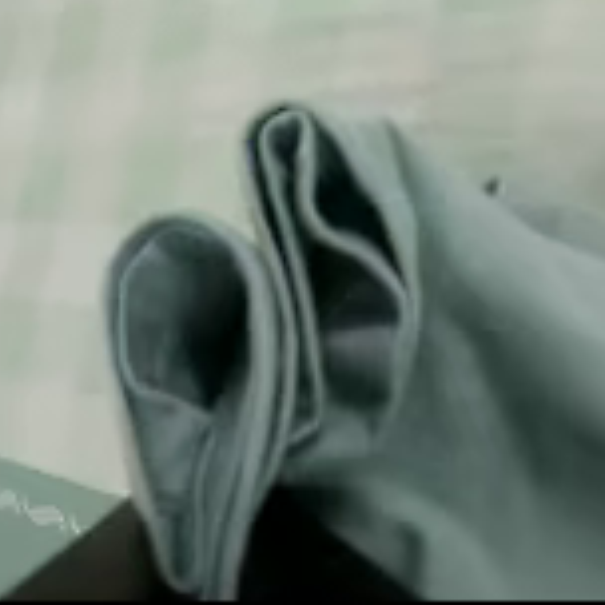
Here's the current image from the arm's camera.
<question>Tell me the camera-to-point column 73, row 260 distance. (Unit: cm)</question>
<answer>43.9 centimetres</answer>
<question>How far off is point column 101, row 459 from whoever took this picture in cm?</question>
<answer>39.5 centimetres</answer>
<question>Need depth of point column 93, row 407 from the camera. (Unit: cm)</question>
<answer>40.7 centimetres</answer>
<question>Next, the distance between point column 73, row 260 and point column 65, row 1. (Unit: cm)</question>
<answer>15.4 centimetres</answer>
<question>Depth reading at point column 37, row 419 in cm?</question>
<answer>43.1 centimetres</answer>
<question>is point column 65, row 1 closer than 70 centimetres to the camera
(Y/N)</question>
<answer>Y</answer>
